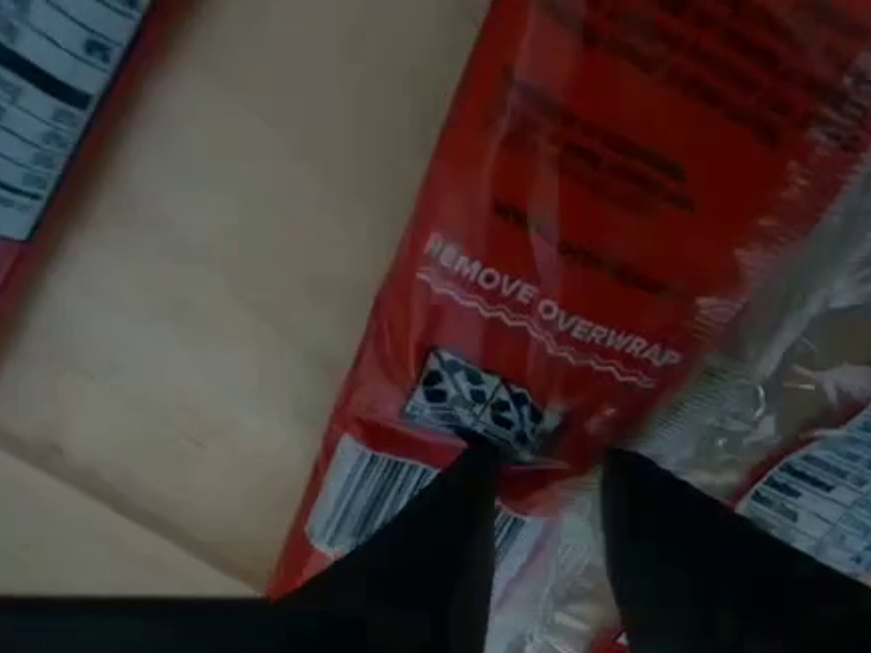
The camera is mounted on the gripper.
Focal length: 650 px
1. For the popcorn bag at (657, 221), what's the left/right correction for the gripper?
Right by 11 mm
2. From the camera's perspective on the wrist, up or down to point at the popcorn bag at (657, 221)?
Up
